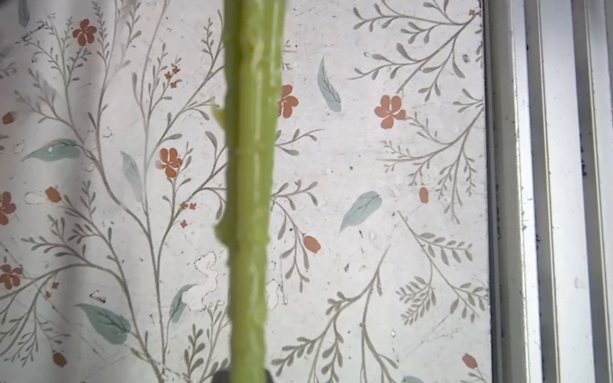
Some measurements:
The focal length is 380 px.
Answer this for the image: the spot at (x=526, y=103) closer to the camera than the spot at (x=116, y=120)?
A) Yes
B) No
B)
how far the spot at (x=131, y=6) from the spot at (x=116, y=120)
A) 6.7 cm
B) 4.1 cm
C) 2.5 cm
A)
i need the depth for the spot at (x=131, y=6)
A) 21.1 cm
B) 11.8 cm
A)
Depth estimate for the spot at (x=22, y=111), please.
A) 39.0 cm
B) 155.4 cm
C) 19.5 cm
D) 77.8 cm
C)
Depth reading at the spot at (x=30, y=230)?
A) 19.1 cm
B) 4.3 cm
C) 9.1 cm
A)
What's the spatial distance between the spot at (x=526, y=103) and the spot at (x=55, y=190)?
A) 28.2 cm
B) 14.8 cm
A)
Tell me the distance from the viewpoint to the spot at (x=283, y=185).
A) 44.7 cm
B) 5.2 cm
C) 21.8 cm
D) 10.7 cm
C)
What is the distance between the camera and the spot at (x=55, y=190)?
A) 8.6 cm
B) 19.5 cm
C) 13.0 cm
B)
